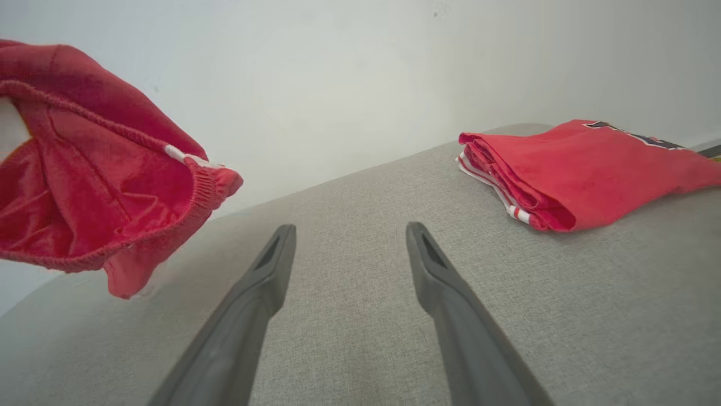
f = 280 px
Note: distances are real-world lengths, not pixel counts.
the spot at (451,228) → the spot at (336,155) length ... 43.6 cm
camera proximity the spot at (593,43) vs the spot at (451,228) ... the spot at (451,228)
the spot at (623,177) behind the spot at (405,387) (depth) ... 5.6 cm
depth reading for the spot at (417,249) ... 9.6 cm
